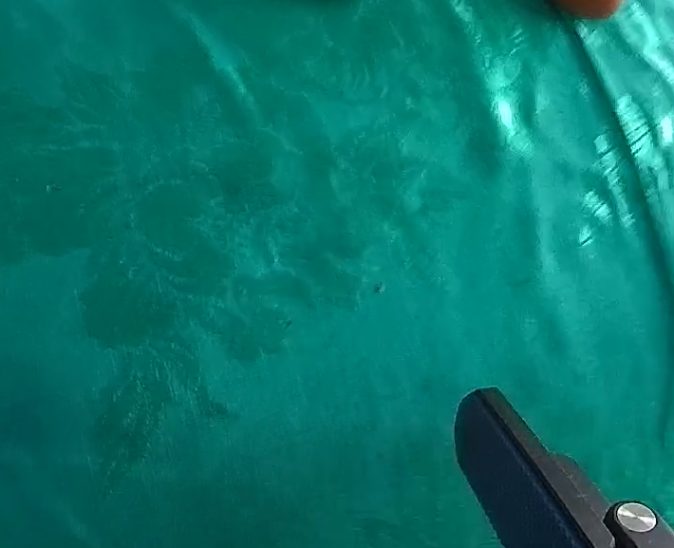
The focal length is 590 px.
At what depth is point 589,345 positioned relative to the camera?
15.5 cm

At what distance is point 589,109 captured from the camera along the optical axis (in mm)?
178

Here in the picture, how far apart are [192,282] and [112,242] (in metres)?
0.020

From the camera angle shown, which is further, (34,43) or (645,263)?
(645,263)

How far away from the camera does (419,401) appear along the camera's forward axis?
136 millimetres

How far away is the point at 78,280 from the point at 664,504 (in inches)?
7.05

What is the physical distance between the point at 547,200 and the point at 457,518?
89 mm

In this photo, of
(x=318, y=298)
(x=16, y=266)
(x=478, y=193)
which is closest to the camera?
(x=16, y=266)

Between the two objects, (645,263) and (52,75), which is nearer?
(52,75)

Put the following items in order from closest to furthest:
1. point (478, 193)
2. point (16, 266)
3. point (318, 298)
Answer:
point (16, 266) → point (318, 298) → point (478, 193)

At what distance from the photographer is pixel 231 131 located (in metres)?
0.137

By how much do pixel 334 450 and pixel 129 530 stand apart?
4.8 cm

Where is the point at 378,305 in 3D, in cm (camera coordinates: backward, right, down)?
(-13.8, 1.0, 0.7)

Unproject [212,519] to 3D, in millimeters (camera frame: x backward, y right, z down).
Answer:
(-115, -24, 53)

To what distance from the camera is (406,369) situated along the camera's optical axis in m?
0.136

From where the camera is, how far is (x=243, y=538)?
116 millimetres

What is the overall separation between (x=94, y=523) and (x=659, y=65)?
9.58 inches

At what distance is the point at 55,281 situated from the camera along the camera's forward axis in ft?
0.381

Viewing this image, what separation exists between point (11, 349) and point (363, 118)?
10.3cm

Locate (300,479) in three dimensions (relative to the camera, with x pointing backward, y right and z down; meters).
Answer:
(-0.123, -0.007, 0.045)

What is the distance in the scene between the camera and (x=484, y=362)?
0.143m

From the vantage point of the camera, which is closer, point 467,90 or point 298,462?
point 298,462

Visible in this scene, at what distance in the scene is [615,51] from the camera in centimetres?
19.2
